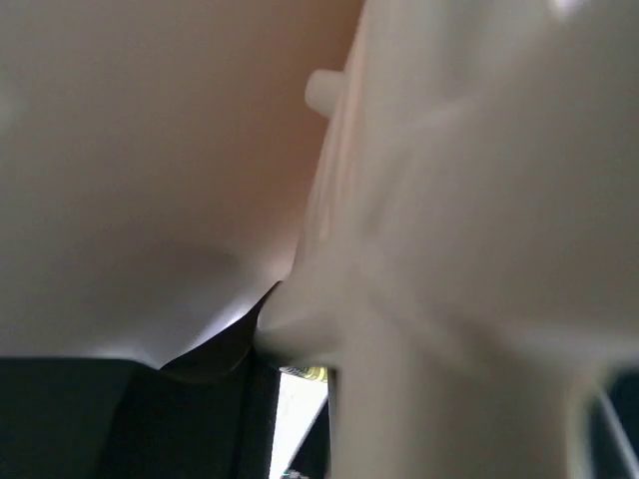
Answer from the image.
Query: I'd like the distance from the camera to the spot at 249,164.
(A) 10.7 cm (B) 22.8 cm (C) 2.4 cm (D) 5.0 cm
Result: (A)
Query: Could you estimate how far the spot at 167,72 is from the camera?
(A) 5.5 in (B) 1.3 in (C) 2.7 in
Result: (C)
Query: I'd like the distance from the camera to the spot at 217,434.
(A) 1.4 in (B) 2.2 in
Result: (B)
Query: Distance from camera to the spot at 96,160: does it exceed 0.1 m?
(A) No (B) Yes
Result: (A)
